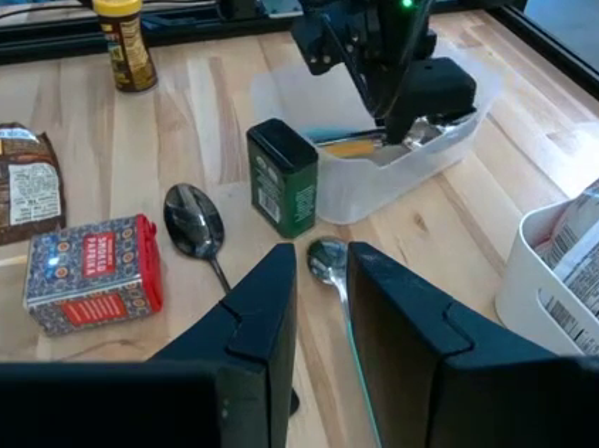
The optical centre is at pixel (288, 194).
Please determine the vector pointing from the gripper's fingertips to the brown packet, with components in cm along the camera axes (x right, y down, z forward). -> [-25.0, -1.7, 29.3]
